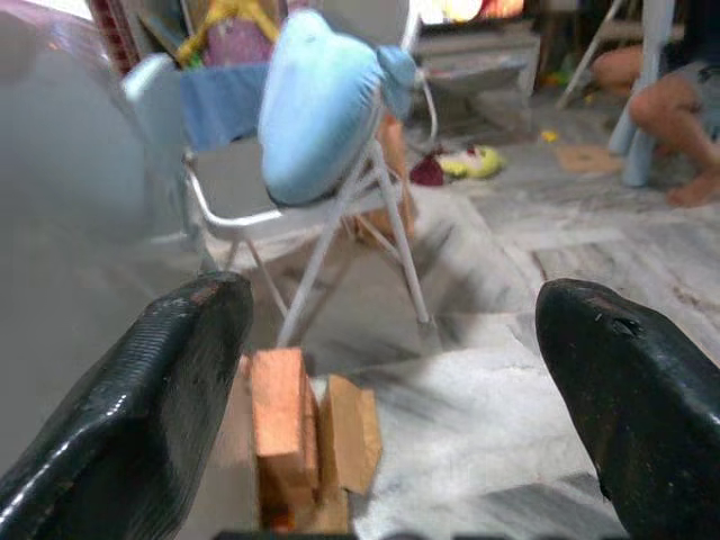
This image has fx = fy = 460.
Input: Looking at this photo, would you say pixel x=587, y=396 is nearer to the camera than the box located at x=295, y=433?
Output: yep
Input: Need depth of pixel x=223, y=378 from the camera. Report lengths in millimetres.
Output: 86 millimetres
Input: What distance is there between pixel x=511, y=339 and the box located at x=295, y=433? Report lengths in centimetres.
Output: 59 centimetres
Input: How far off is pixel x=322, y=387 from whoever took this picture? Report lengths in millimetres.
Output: 1002 millimetres
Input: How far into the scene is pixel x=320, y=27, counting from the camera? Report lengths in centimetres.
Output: 85 centimetres
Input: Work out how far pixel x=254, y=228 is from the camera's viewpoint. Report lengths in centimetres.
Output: 80 centimetres
